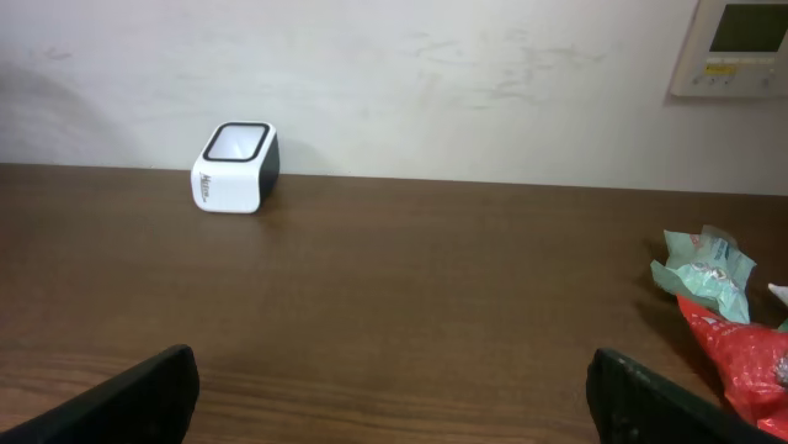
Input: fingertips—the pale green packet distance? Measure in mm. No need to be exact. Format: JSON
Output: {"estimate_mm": 381}
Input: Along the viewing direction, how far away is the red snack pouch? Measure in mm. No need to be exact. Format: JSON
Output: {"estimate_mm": 280}
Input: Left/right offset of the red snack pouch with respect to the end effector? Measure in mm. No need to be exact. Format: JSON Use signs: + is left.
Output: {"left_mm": -251}
